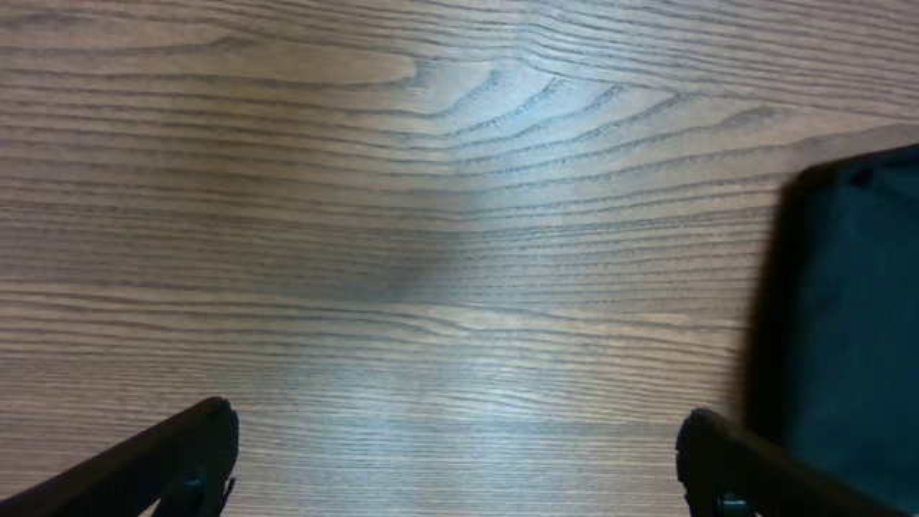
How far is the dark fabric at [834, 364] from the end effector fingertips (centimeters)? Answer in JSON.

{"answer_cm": 28.2}

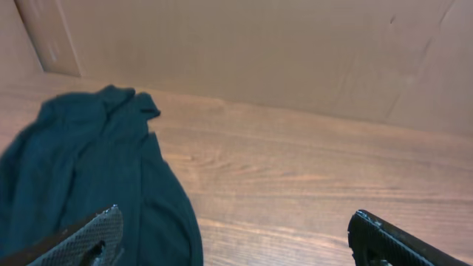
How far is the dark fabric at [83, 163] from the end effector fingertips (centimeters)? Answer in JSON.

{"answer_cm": 34.1}

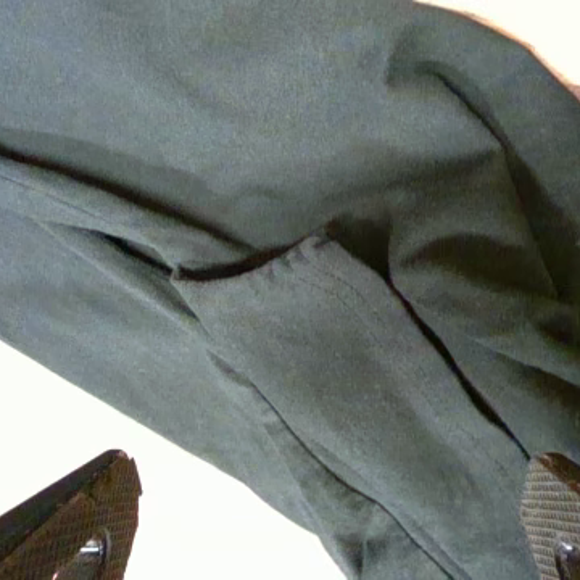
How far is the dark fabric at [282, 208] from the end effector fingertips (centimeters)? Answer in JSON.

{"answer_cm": 13.0}

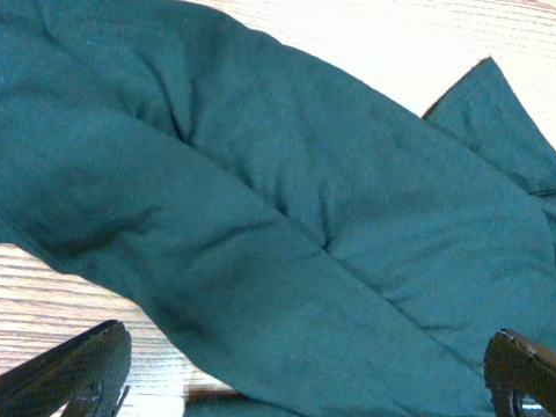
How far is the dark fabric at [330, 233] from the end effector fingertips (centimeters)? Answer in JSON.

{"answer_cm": 20.8}

